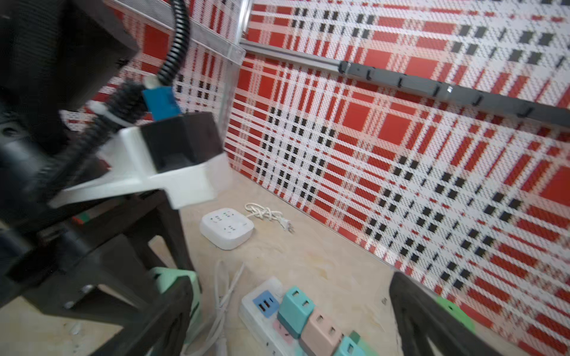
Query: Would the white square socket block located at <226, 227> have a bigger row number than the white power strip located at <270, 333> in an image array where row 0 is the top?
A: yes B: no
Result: B
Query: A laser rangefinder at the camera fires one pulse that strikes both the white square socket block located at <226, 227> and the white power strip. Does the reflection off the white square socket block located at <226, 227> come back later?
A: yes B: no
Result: A
